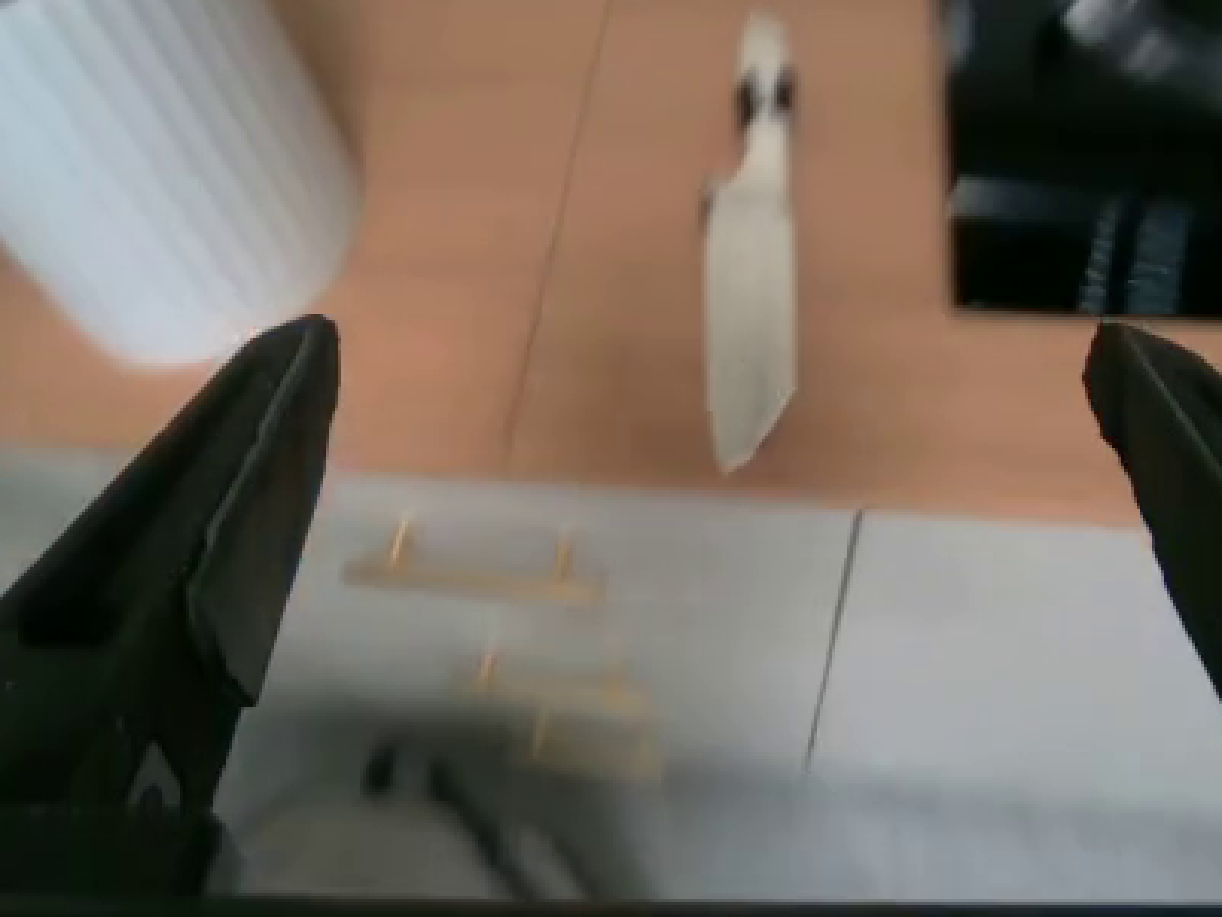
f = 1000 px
From the image, the width of the knife is estimated at 4 centimeters.
In this image, the depth of the knife is roughly 46 centimeters.
